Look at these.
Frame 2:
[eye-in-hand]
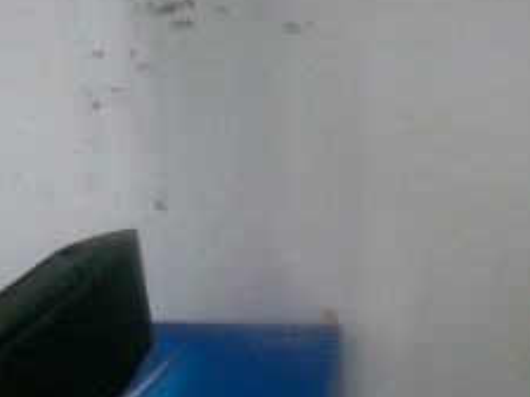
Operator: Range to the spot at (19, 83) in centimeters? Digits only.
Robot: 36.7
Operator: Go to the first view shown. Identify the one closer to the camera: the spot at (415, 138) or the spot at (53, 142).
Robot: spot at (415, 138)
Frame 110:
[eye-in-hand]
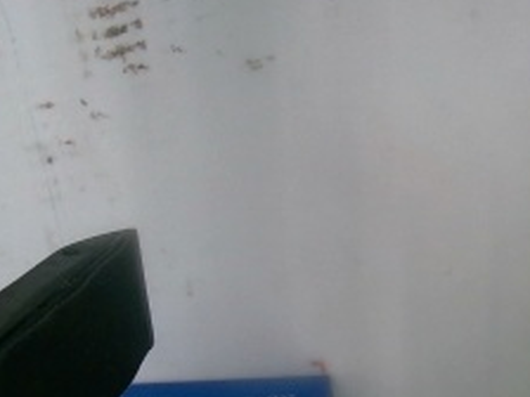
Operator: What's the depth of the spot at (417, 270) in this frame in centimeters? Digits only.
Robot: 29.9
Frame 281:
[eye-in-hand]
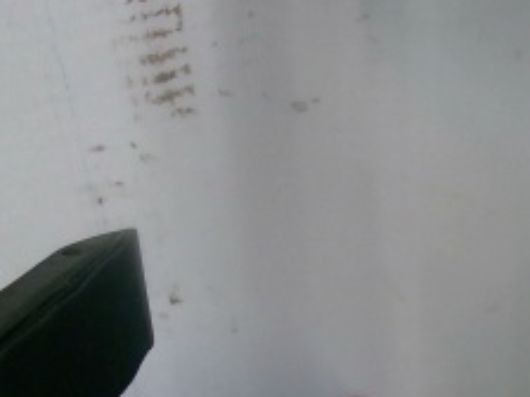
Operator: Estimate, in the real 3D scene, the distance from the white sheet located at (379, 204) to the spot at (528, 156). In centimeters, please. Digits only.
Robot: 8.8
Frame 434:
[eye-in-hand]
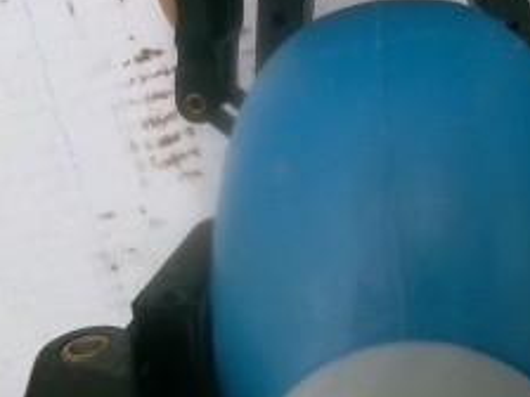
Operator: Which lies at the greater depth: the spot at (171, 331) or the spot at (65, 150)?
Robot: spot at (65, 150)
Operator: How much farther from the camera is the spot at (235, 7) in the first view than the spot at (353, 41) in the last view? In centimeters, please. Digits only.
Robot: 24.9
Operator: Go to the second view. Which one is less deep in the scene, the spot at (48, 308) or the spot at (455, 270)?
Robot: spot at (48, 308)
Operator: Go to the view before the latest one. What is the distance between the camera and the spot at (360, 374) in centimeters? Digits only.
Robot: 31.4
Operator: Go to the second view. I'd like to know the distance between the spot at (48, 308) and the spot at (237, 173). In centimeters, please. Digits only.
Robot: 24.0
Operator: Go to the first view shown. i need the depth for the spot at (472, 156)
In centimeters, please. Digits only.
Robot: 30.8
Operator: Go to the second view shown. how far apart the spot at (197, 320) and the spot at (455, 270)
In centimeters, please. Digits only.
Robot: 16.5
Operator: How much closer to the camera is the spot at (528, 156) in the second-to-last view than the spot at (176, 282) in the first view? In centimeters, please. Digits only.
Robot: 9.6
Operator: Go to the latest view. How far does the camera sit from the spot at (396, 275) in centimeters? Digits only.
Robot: 6.3
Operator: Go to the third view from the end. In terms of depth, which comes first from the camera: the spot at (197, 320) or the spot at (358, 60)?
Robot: spot at (358, 60)
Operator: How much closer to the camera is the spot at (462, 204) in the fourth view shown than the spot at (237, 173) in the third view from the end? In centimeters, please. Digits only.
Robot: 24.6
